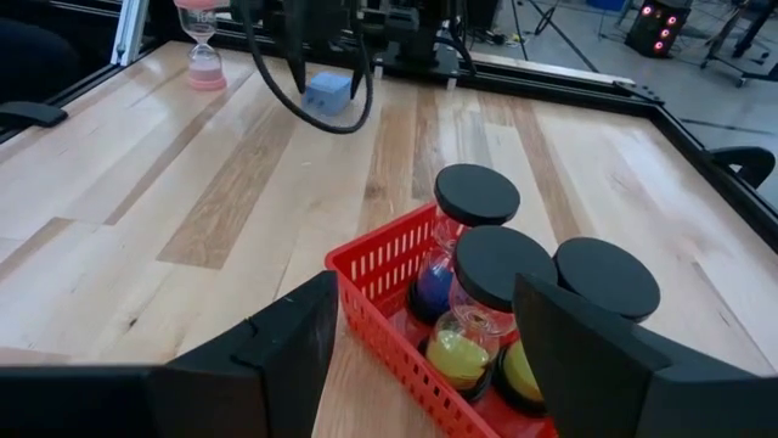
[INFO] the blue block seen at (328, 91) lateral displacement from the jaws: 3.1 inches left
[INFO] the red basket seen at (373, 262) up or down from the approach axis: down
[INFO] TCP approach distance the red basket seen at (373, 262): 5.1 inches
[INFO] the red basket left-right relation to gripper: left
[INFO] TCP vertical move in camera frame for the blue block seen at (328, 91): up
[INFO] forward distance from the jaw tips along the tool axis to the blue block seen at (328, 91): 14.8 inches
